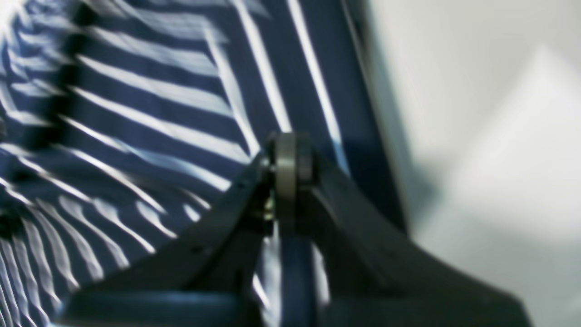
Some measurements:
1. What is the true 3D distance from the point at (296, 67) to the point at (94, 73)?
~0.181 m.
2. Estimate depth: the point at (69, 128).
~0.215 m.
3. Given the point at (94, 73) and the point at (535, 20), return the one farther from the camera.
The point at (94, 73).
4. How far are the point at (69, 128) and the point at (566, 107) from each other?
~0.336 m.
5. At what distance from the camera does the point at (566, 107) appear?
~0.113 m.
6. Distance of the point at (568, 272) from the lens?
~0.108 m.
